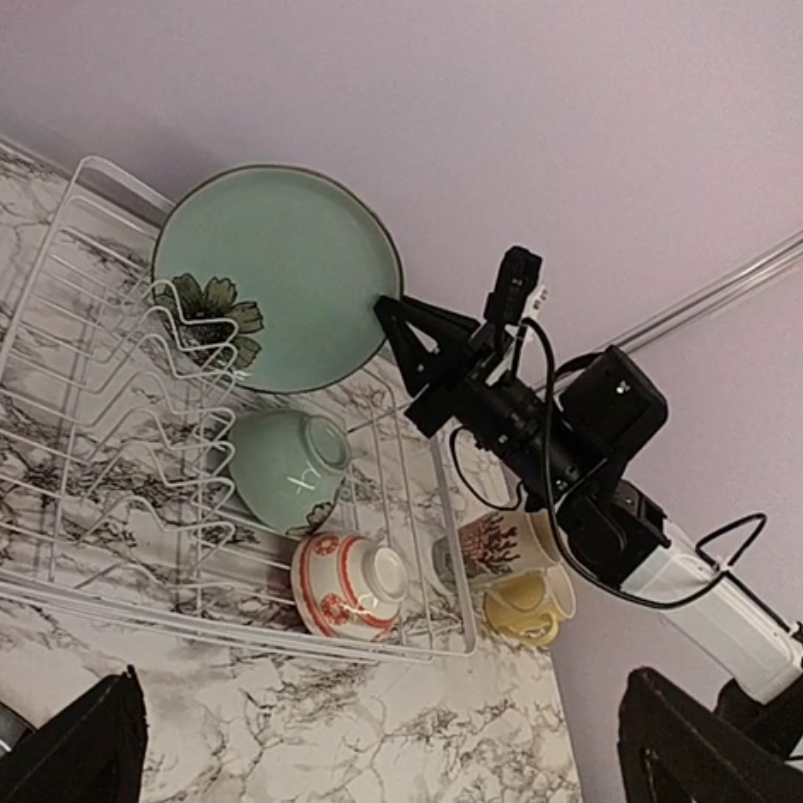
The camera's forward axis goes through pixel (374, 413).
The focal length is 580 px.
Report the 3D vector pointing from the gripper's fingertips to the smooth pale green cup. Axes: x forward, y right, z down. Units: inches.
(14.4, -2.6, -0.8)
